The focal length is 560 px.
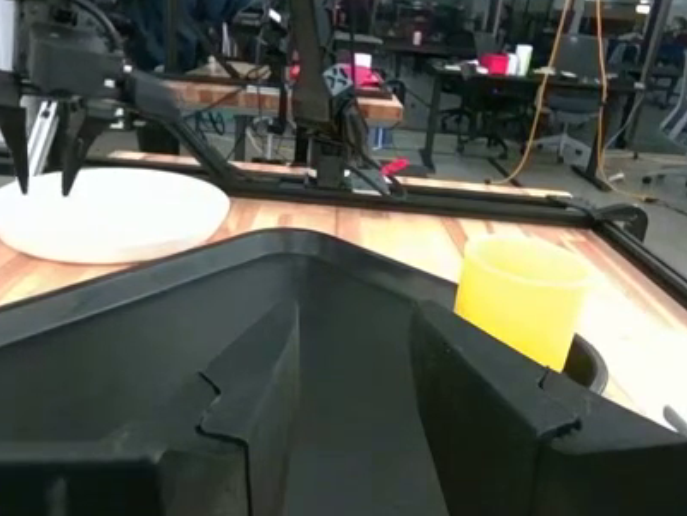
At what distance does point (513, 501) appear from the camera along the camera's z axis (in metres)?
0.07

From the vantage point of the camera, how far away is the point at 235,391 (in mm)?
68

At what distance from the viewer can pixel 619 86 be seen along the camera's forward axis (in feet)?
12.66

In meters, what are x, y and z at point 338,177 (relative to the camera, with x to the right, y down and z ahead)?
(-0.008, -0.111, 0.761)

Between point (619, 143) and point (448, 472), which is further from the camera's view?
point (619, 143)

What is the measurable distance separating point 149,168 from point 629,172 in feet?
14.69

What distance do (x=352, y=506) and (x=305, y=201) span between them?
20.04 inches

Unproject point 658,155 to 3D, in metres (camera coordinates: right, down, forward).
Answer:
(2.611, -0.857, 4.700)

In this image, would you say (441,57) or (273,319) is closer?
(273,319)

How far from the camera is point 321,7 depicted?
63.1 centimetres

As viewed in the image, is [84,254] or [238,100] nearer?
[84,254]

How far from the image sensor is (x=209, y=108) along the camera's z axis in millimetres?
1712

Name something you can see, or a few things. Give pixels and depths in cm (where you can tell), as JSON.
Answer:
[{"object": "mug", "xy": [523, 300]}, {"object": "tray", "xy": [113, 357], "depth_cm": 39.0}]

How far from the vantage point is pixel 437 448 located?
0.304 ft

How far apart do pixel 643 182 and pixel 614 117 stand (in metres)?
0.55

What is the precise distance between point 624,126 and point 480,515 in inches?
188.49

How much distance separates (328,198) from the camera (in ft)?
2.49

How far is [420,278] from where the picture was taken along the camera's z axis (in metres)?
0.52
